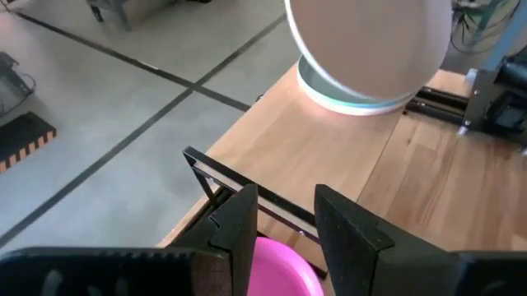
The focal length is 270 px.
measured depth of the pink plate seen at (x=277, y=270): 38.9 cm
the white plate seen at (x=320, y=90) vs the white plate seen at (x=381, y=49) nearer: the white plate seen at (x=381, y=49)
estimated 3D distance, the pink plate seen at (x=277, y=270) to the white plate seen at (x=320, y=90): 27.2 cm
